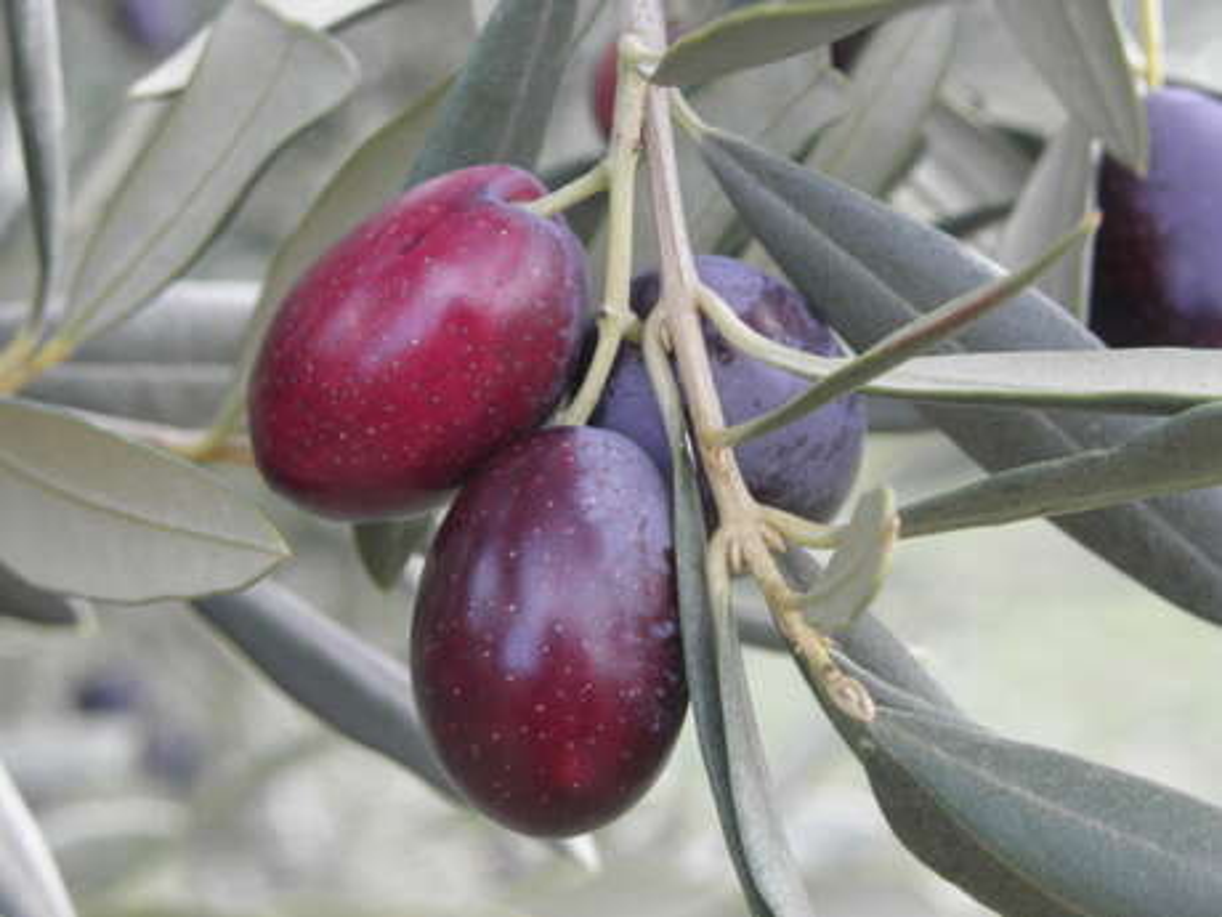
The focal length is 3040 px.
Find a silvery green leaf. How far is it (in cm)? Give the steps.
Position in the image: (333, 224)
Edge pixels: (216, 423), (442, 81)
Apparent size = sqrt((442 - 216)^2 + (423 - 81)^2) = 410 px
Physical size: about 2.9 cm
Distance = focal length * physical size / apparent size = 3040 * 2.9 / 410 = 21.5 cm
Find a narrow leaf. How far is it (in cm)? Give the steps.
Position in the image: (721, 692)
Edge pixels: (652, 341), (769, 915)
Apparent size = sqrt((769 - 652)^2 + (915 - 341)^2) = 586 px
Physical size: about 3.1 cm
Distance = focal length * physical size / apparent size = 3040 * 3.1 / 586 = 16.1 cm
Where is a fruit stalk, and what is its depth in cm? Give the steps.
Position in the image: (617, 232)
Edge pixels: (585, 421), (630, 33)
Apparent size = sqrt((630 - 585)^2 + (421 - 33)^2) = 391 px
Physical size: about 2.3 cm
Distance = focal length * physical size / apparent size = 3040 * 2.3 / 391 = 17.9 cm
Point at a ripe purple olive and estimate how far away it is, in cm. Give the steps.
Position in the image: (551, 631)
Edge pixels: (540, 833), (567, 429)
Apparent size = sqrt((567 - 540)^2 + (833 - 429)^2) = 405 px
Physical size: about 2.2 cm
Distance = focal length * physical size / apparent size = 3040 * 2.2 / 405 = 16.5 cm
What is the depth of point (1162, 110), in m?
0.218
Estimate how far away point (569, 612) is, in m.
0.166
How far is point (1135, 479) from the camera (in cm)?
15.8
